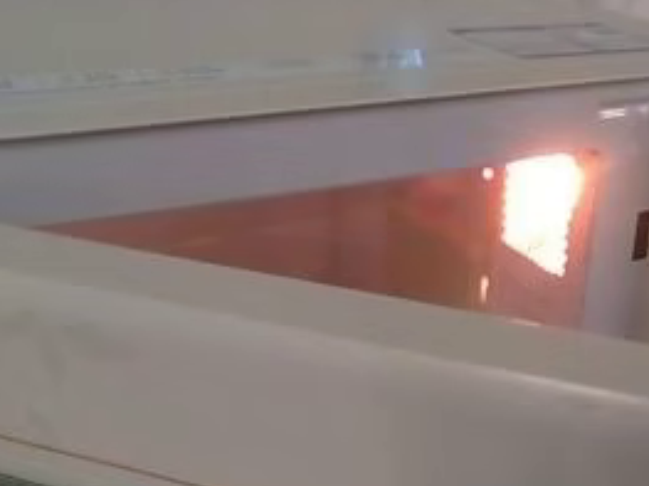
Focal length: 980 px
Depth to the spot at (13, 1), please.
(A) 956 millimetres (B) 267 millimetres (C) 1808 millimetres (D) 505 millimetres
D
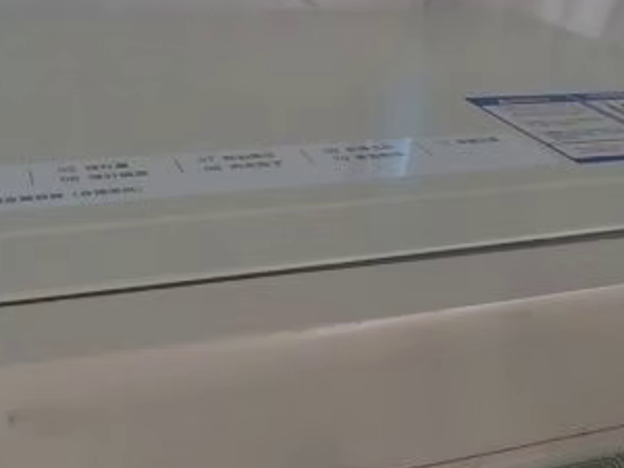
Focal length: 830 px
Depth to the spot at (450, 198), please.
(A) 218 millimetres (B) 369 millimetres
A
